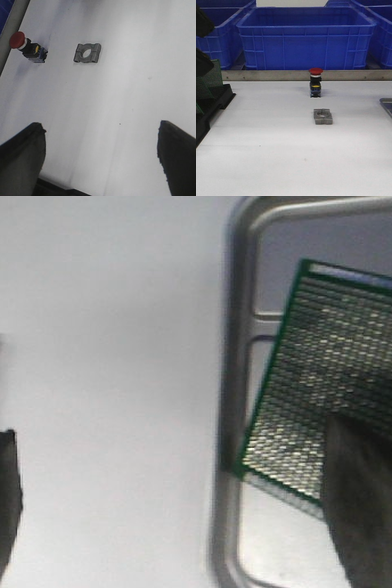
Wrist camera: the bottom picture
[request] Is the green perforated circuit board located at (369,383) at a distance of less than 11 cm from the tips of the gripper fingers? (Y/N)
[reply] Y
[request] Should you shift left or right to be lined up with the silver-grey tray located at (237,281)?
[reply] right
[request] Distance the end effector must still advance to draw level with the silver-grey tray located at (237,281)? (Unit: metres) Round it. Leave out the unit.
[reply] 0.10
